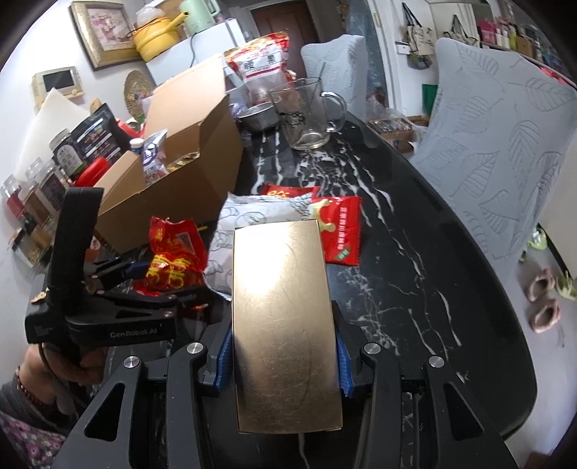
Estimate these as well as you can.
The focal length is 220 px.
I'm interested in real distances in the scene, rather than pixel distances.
[INFO] straight-line distance the point at (129,217) to the point at (361,321): 308 millimetres
[INFO] depth offset the point at (129,217) relative to the point at (128,273): 67 millimetres
[INFO] the point at (274,92) camera depth: 262 millimetres
[INFO] depth of the point at (264,287): 98 millimetres
[INFO] closer one (the point at (361,321), the point at (343,338)): the point at (343,338)
